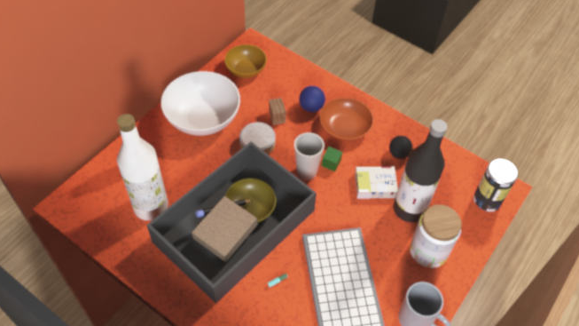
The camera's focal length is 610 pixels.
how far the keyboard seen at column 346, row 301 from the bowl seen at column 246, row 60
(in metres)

0.72

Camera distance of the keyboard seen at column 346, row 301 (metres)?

1.24

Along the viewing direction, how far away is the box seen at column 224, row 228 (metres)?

1.28

